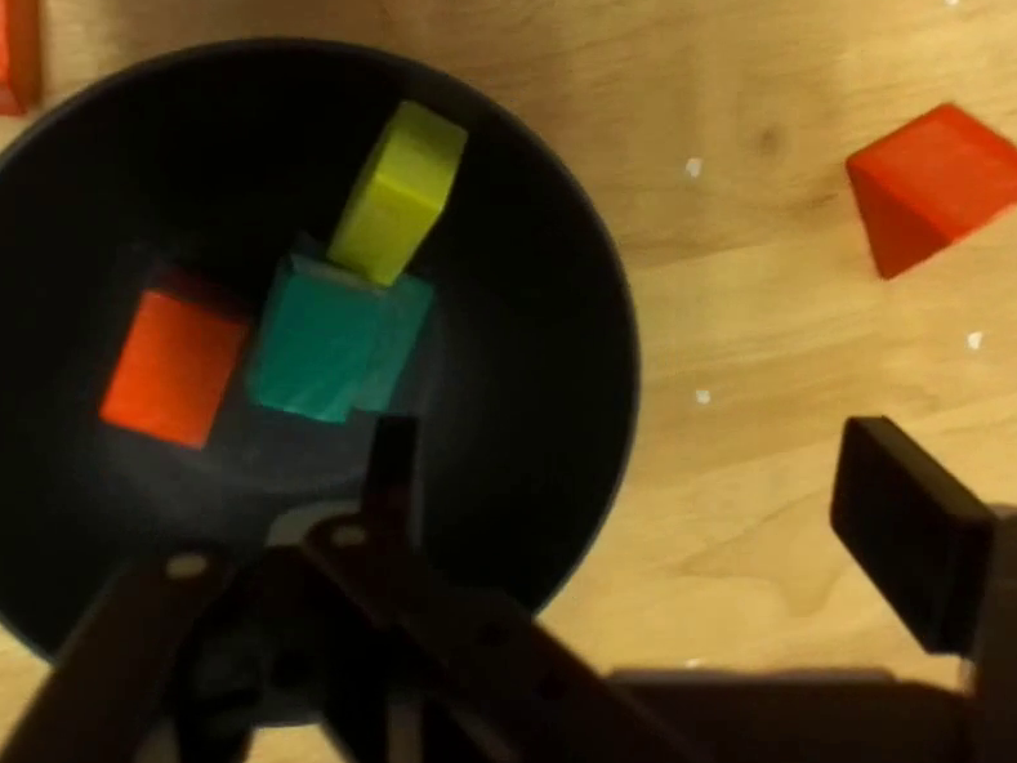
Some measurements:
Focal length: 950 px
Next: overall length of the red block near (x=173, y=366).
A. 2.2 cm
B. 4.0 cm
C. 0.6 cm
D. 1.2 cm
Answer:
B.
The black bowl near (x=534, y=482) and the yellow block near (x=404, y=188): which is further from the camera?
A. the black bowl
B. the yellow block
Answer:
A.
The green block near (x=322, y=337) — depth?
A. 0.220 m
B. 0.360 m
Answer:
A.
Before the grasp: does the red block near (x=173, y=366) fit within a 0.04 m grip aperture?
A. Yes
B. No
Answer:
A.
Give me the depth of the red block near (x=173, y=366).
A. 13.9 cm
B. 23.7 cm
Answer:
B.
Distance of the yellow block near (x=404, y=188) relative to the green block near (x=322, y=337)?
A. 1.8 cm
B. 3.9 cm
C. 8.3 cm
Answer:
B.
